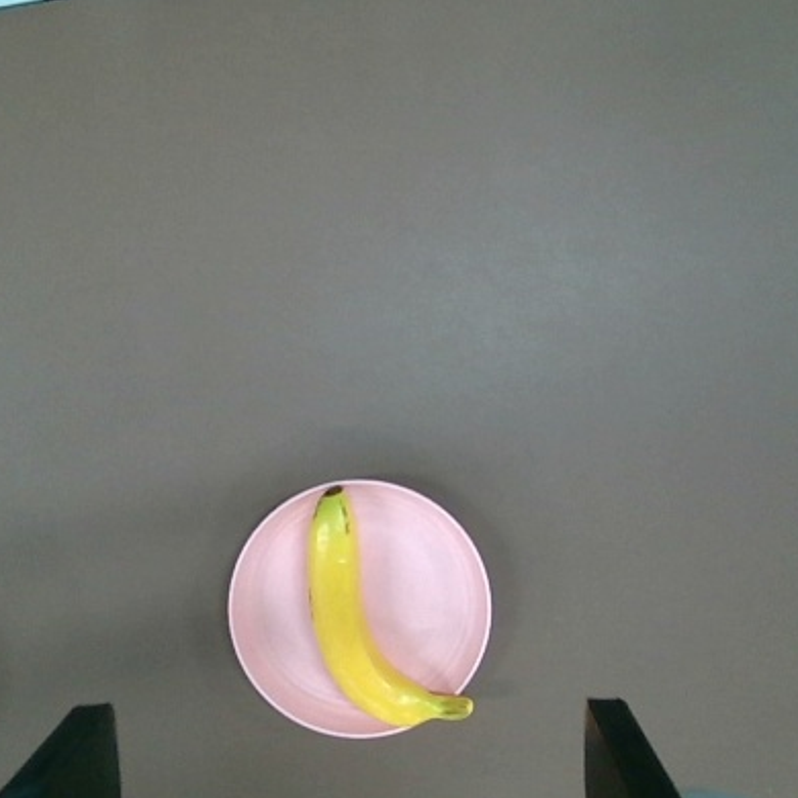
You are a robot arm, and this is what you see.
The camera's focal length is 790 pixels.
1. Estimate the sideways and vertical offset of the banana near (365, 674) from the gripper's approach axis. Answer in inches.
Shift 0.5 in left and 6.6 in down.
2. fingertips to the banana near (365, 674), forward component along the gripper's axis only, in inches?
15.7 in along the approach axis.
